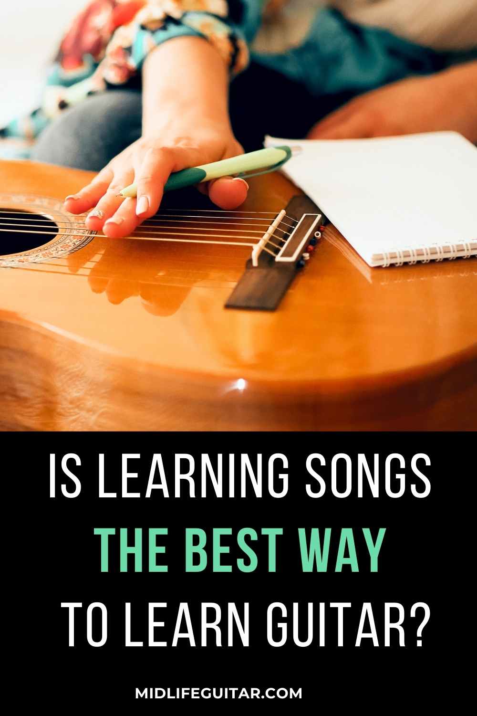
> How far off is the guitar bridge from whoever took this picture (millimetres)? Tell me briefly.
1013 millimetres from the camera.
